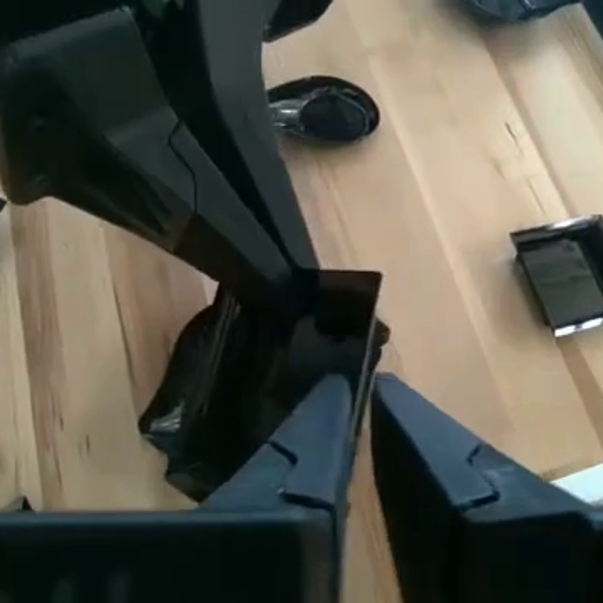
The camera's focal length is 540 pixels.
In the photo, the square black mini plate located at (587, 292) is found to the right of the gripper.
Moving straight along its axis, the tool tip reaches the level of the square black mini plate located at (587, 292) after 191 millimeters.
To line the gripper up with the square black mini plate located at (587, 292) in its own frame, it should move 144 millimeters right and 46 millimeters down.
